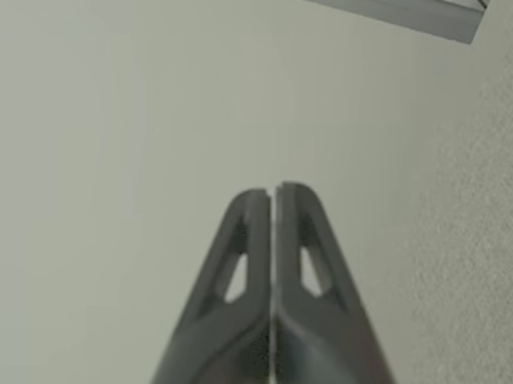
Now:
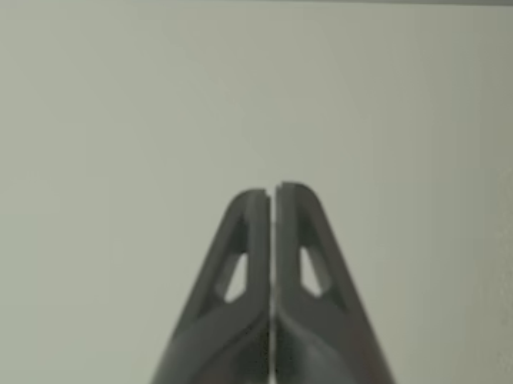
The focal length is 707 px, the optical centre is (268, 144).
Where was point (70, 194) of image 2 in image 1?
out of view
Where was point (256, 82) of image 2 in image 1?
[186, 54]
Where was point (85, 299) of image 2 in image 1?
out of view
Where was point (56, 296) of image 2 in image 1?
out of view
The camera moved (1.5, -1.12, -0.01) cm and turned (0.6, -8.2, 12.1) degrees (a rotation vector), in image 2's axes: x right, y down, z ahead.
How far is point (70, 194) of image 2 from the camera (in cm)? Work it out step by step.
Match in image 1: out of view, so can't triangulate
Depth ≈ 78.0 cm
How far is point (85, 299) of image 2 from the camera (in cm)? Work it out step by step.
Match in image 1: out of view, so can't triangulate
Depth ≈ 83.2 cm
